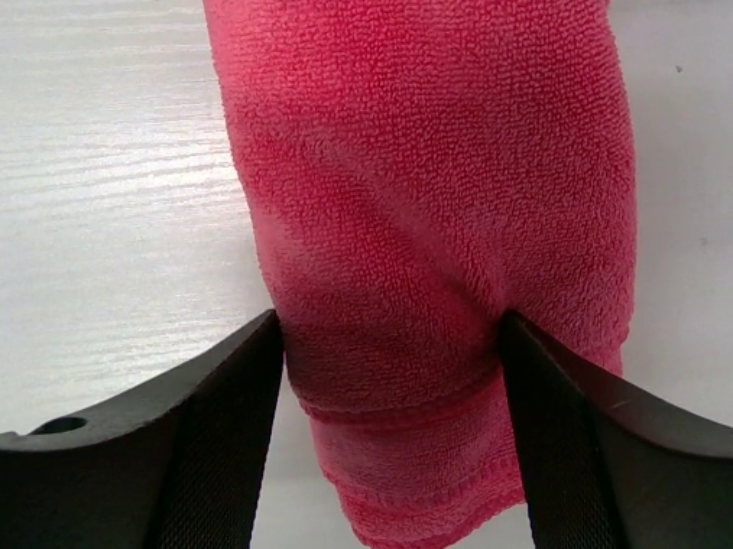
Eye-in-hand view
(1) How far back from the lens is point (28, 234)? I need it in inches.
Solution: 7.0 inches
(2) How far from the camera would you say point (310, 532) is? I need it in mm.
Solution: 197 millimetres
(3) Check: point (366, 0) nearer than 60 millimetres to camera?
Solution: no
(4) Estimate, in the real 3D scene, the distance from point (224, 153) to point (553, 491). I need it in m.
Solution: 0.128 metres
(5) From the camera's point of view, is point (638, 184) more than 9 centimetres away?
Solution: yes
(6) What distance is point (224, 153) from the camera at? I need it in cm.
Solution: 17.5 centimetres
